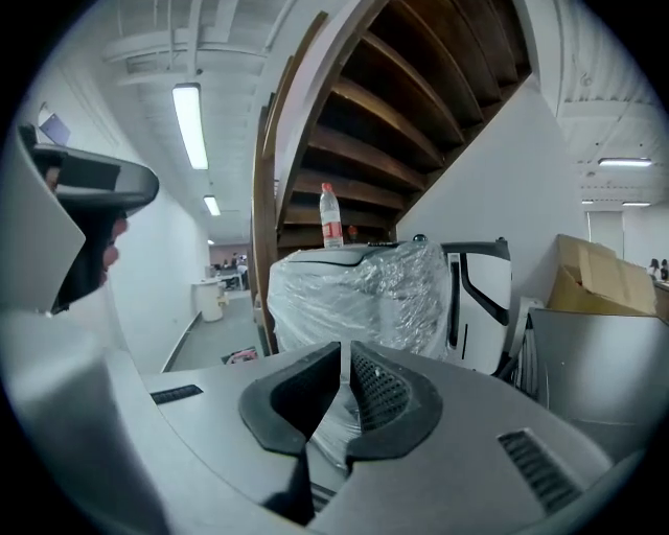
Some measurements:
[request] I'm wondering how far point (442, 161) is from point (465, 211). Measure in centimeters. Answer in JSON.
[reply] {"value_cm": 46.3}
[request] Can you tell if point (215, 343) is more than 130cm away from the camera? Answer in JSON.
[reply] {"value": true}
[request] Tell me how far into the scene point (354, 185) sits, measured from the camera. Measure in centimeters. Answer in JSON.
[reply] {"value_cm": 106.3}
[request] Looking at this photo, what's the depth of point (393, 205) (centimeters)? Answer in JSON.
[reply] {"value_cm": 133.5}
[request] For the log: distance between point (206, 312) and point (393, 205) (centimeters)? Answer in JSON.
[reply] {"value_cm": 349.0}
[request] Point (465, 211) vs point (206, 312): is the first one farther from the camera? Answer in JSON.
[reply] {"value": false}
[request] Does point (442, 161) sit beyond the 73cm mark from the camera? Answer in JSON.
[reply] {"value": true}
